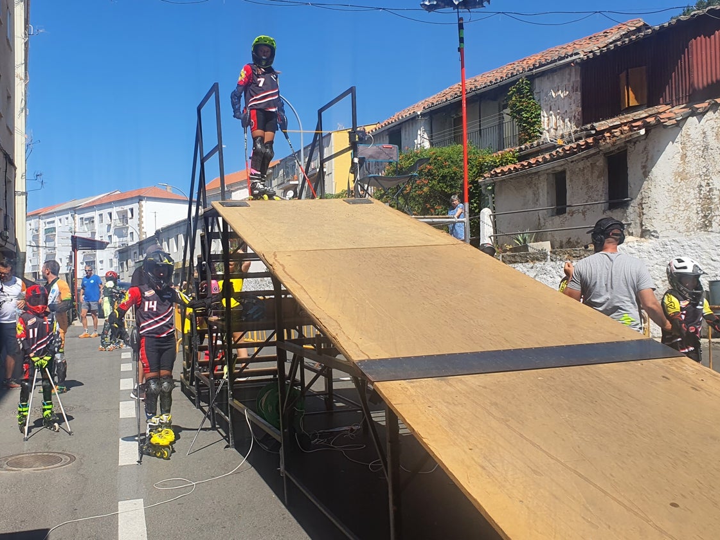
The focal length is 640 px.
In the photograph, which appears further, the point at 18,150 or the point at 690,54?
the point at 18,150

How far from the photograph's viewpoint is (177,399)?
351 inches

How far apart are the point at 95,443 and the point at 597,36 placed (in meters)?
25.9

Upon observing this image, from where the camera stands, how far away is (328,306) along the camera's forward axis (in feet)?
11.2

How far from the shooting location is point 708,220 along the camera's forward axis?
1464 centimetres

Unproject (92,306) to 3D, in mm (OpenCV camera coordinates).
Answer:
(-7366, 1000, 17465)

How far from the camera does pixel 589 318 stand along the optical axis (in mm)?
3690

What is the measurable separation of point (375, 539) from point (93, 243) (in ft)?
105

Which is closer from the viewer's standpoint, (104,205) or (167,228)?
(167,228)

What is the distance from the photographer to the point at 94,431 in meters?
7.02

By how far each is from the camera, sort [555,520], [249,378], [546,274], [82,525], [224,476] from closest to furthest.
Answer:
[555,520] → [82,525] → [224,476] → [249,378] → [546,274]

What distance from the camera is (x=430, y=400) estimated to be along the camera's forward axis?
8.47ft

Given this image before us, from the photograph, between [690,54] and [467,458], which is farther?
[690,54]

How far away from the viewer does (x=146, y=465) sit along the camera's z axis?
19.0ft

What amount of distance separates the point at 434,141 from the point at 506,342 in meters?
26.5

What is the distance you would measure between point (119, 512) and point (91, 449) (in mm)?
1918

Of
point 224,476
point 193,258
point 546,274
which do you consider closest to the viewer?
point 224,476

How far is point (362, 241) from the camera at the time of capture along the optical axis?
491 centimetres

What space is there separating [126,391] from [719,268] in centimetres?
1245

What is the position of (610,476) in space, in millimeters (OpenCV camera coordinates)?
(861, 710, 2194)

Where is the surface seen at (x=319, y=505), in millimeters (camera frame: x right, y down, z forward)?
(-255, 1494, 4029)

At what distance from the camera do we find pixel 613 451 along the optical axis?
234cm

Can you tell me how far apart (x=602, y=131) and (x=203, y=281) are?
14.1 meters
